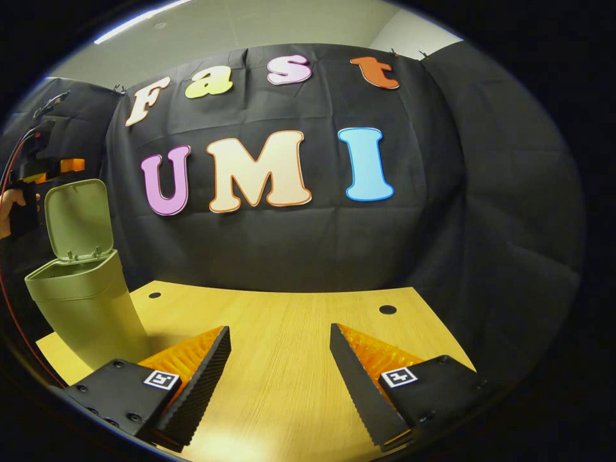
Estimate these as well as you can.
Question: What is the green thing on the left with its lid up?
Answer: A small bin.

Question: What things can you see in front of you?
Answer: I can see a wooden table, a green bin with its lid open, colourful letters on a black cloth backdrop, and my two gripper fingers.

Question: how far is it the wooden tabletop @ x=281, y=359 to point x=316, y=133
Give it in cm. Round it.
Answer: 75 cm

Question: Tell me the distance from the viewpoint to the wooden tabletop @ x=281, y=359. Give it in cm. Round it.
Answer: 37 cm

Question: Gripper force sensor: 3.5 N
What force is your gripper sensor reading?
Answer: My gripper force sensor reads 3.5 N.

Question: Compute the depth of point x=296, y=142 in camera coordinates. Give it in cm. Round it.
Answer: 66 cm

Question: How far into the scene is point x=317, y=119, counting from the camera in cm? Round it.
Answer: 65 cm

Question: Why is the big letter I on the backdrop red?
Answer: It isn't red; it's light blue.

